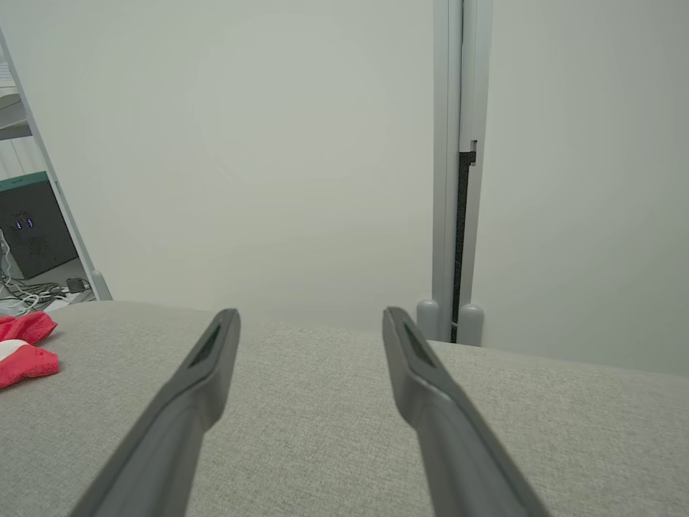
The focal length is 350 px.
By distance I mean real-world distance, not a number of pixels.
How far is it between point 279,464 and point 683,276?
0.574 metres

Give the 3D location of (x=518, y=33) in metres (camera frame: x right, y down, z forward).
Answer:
(0.211, -0.275, 0.471)

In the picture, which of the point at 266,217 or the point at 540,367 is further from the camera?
the point at 266,217

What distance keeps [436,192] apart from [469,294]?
0.181 meters

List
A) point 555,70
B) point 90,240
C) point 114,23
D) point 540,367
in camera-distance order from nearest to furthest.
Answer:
point 540,367 → point 555,70 → point 114,23 → point 90,240

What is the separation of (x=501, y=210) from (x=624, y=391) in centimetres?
33.5

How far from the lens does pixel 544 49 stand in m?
0.467

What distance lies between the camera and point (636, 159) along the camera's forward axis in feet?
1.546

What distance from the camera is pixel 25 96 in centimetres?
81.0

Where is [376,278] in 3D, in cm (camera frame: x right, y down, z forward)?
(5.7, 3.7, 66.3)

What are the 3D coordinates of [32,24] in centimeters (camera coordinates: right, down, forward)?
(-69.1, -52.5, 72.5)

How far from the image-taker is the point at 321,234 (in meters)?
0.669

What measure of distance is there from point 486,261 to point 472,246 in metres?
0.032

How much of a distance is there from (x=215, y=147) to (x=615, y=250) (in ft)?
2.201

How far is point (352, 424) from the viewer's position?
0.741ft

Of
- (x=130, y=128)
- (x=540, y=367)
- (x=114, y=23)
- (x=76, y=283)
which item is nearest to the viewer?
(x=540, y=367)

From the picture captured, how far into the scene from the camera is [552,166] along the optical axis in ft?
1.663

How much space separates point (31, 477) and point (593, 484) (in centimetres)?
33.0

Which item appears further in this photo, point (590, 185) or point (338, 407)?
point (590, 185)

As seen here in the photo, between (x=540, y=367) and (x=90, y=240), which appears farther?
(x=90, y=240)

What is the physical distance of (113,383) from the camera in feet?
0.921

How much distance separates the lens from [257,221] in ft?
2.325

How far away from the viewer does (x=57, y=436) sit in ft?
0.729
